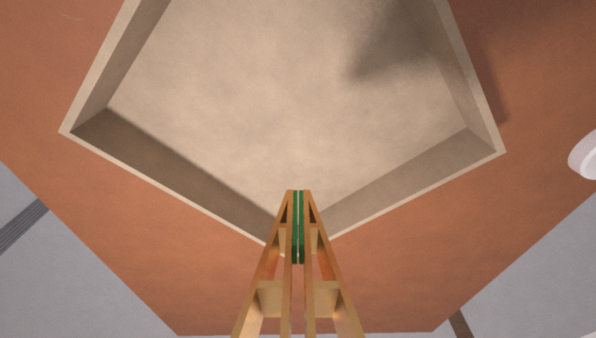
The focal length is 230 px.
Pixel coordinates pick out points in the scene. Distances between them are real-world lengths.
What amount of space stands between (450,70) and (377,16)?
0.08 m

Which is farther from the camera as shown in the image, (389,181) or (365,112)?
(389,181)

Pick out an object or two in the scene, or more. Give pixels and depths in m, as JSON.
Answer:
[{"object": "bin", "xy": [286, 105], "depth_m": 0.249}]

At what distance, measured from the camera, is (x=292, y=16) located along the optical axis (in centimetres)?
19.8

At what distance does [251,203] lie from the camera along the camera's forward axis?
1.134ft

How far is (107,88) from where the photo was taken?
0.686ft

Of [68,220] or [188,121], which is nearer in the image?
[188,121]

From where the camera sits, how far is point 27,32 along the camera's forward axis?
205 mm

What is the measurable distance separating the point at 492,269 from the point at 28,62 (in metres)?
0.80

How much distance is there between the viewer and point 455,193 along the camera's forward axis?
1.129 ft

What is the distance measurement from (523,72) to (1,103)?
0.55 m

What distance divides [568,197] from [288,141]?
1.460 feet

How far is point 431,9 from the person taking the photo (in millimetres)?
161

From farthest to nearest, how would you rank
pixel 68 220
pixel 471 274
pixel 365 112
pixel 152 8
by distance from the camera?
pixel 471 274, pixel 68 220, pixel 365 112, pixel 152 8

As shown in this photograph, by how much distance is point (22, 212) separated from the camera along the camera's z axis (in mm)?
1231

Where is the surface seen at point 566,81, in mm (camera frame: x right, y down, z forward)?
(282, -92, 240)

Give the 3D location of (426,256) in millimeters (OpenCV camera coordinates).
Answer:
(257, 175, 456)

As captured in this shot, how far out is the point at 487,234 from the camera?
411 millimetres
